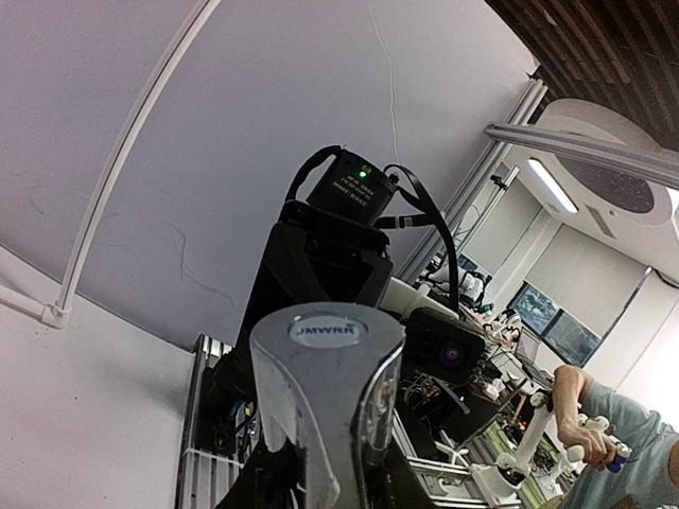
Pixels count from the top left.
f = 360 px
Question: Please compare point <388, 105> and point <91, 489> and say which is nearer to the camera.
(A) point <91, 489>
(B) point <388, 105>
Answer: A

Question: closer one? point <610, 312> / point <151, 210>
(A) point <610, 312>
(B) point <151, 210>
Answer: B

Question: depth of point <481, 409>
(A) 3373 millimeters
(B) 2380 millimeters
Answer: B

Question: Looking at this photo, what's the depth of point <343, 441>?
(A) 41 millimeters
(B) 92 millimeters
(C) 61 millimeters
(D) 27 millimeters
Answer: C

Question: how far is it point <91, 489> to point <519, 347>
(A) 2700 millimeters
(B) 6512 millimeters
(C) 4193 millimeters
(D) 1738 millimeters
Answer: A

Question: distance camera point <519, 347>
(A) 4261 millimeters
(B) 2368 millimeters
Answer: B

